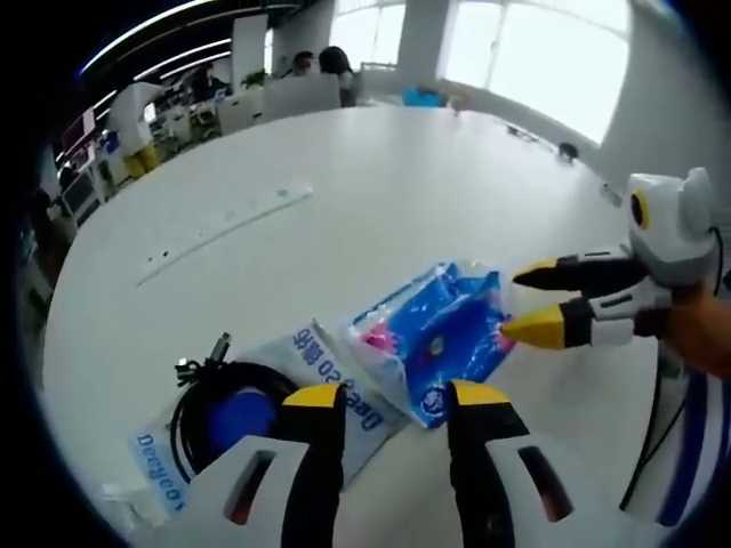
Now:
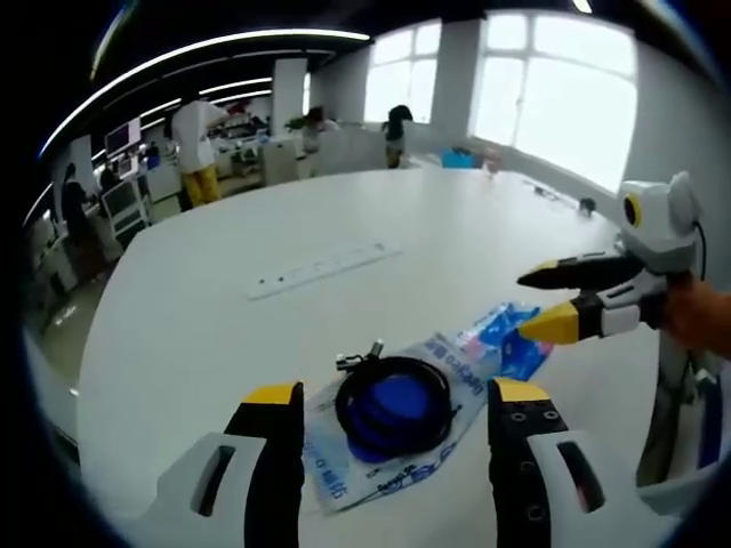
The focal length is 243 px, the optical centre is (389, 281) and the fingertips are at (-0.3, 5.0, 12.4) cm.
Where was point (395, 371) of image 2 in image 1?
[249, 382]
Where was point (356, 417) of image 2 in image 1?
[188, 441]
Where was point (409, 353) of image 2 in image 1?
[267, 354]
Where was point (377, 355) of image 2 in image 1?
[220, 359]
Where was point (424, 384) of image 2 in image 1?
[273, 402]
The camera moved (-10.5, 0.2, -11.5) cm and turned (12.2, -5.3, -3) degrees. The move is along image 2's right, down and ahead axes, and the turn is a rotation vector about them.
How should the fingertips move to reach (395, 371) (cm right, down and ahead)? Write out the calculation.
Same point in image 1: (249, 382)
Lens distortion: too large to triangulate
Depth by eye ~ 24.9 cm
Right of the camera ~ 0.7 cm
Down from the camera ~ 9.7 cm
From the fingertips = (right, down, depth) - fingertips = (0.7, 9.7, 24.9) - (-0.3, 5.0, 12.4) = (1.0, 4.7, 12.5) cm
Is that point where the fingertips would close? no
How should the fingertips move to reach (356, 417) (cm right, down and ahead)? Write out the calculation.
Same point in image 1: (188, 441)
Lens distortion: too large to triangulate
Depth by eye ~ 19.9 cm
Right of the camera ~ -3.0 cm
Down from the camera ~ 12.6 cm
From the fingertips = (right, down, depth) - fingertips = (-3.0, 12.6, 19.9) - (-0.3, 5.0, 12.4) = (-2.7, 7.6, 7.5) cm
Is that point where the fingertips would close? no
